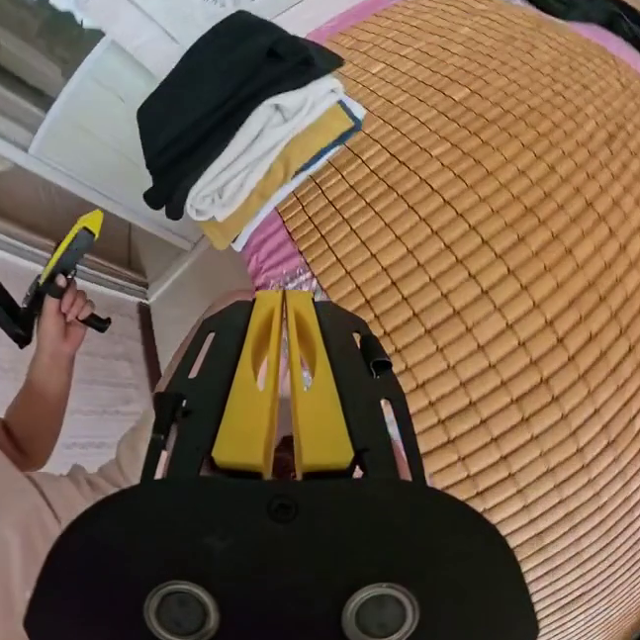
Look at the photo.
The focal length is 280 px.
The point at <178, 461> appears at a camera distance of 5.6 cm.
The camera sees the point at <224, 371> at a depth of 7.8 cm.
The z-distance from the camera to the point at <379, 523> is 4.6 cm.
